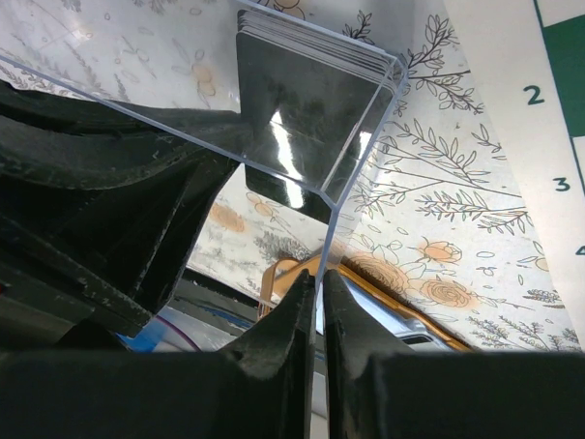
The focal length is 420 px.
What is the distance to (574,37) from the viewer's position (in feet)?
0.334

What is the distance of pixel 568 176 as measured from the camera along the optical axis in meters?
0.133

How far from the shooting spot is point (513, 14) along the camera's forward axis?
0.345 feet

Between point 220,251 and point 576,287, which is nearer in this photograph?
point 576,287

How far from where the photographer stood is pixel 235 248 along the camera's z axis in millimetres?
319

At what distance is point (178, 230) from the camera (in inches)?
6.03

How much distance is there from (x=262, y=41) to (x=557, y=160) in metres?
0.108

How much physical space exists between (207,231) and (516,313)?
213mm

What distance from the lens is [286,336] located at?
85 mm

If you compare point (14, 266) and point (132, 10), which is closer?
point (14, 266)

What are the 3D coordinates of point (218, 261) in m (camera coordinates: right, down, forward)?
(-0.062, 0.035, 0.356)

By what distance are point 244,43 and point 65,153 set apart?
8.7 centimetres

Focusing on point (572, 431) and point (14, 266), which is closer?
point (572, 431)

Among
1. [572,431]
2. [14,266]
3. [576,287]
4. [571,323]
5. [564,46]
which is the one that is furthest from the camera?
[571,323]

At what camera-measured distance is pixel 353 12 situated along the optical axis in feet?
0.420

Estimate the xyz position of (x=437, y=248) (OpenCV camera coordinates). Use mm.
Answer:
(72, 15, 201)

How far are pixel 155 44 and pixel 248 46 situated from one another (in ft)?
0.174

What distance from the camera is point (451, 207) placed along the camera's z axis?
0.174 m

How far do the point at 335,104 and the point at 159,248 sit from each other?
0.079 meters

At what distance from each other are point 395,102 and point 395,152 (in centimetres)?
2.5

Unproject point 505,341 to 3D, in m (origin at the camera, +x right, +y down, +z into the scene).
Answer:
(0.126, 0.073, 0.238)

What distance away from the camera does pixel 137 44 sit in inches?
7.43

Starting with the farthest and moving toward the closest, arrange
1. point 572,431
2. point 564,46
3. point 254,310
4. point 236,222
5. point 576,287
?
point 254,310
point 236,222
point 576,287
point 564,46
point 572,431
